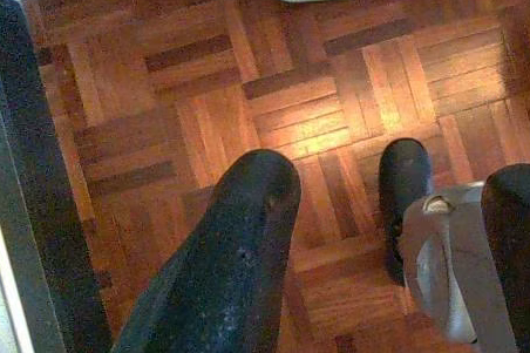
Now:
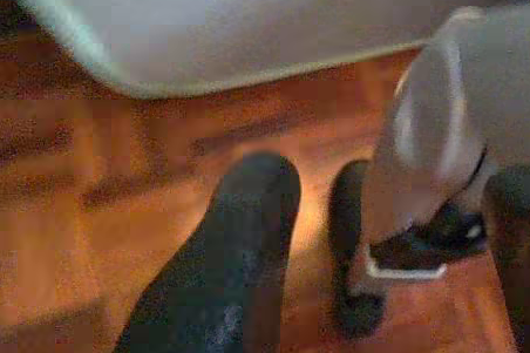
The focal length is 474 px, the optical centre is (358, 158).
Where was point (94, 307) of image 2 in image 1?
hidden
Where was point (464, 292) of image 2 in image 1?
out of view
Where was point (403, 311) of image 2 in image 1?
hidden
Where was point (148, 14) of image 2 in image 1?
out of view
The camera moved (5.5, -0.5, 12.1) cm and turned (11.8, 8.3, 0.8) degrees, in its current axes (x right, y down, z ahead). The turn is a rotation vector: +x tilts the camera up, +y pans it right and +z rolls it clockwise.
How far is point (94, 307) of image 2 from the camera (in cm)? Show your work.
Same point in image 1: hidden, so can't triangulate
Depth by eye ≈ 52.5 cm
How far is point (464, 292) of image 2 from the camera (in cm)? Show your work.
Same point in image 1: out of view, so can't triangulate
Depth by eye ≈ 61.7 cm
